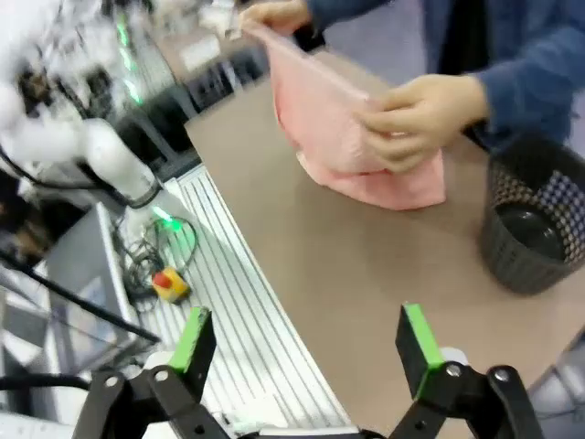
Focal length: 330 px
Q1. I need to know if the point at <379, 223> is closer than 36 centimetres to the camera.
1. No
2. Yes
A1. 1

